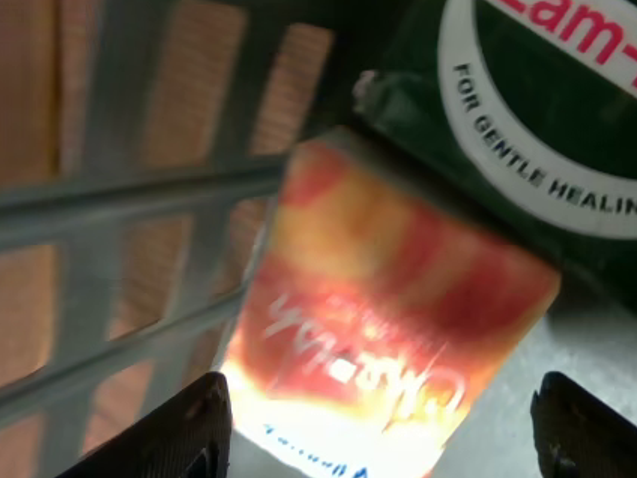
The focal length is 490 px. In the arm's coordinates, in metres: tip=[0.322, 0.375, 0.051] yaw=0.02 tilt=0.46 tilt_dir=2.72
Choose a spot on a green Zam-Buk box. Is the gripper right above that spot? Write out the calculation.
Green Zam-Buk box: at (619, 90)
Spot straight below the gripper: (373, 400)
Gap right in the image ~ 0.036 m
Gap up in the image ~ 0.058 m
Image right, in the arm's axes = (cos(yaw), sin(yaw)) = (cos(0.02), sin(0.02)) = (1.000, 0.020)
Image up, in the arm's axes = (-sin(yaw), cos(yaw)) = (-0.020, 1.000)
Move = gap right * image right + gap up * image up = 0.036 * (1.000, 0.020) + 0.058 * (-0.020, 1.000) = (0.035, 0.059) m
New position = tip + move = (0.322, 0.375) + (0.035, 0.059) = (0.357, 0.434) m
Distance to move = sqrt(0.035**2 + 0.059**2) = 0.069 m
Lined up (within 0.02 m)? 0.069 >= 0.02, so no
